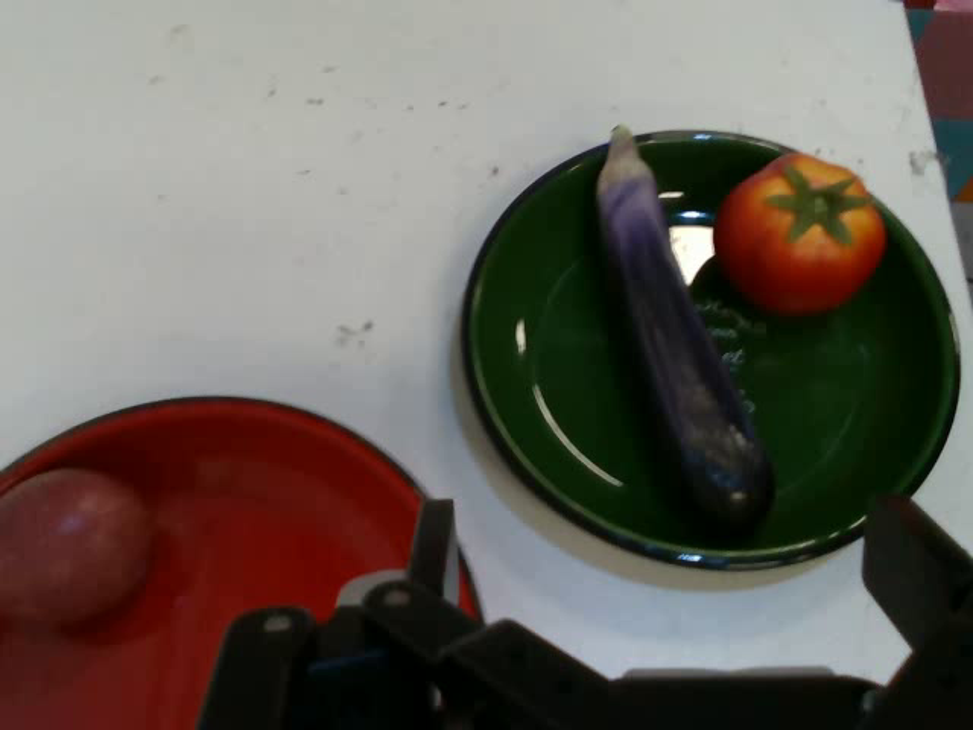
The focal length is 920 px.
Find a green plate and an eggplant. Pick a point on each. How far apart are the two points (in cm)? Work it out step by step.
Green plate: pixel (852, 411), depth ≈ 43.6 cm
Eggplant: pixel (678, 342), depth ≈ 41.0 cm
Offset in the image plane ≈ 9.2 cm
Depth offset = 43.6 − 41.0 = 2.6 cm
Total distance = √(offset in the image plane² + depth offset²) = √(9.2² + 2.6²) = 9.6 cm
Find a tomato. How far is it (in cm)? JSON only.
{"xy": [800, 230], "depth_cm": 41.1}
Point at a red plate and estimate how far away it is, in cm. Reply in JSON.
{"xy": [257, 502], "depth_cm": 41.6}
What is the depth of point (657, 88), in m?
0.529
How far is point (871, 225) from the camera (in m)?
0.415
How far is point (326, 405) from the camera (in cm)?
44.4
